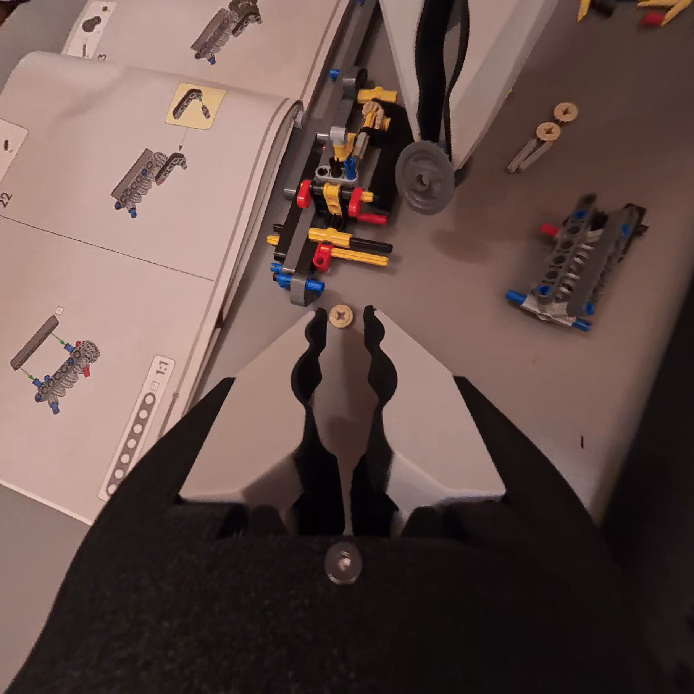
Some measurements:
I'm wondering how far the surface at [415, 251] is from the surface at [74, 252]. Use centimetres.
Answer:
About 20.2 centimetres.
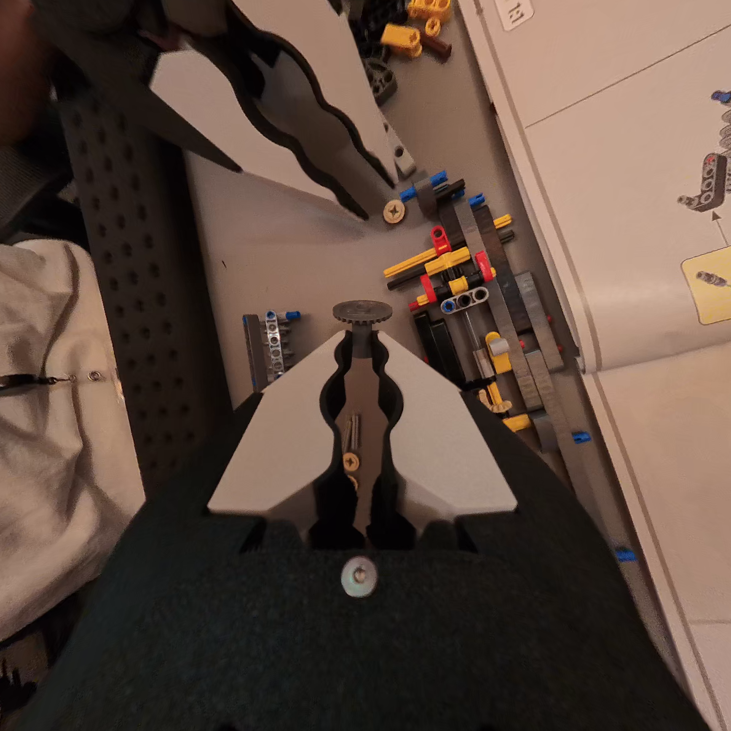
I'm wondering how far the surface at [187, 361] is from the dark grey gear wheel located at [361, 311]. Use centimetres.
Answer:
About 15.5 centimetres.
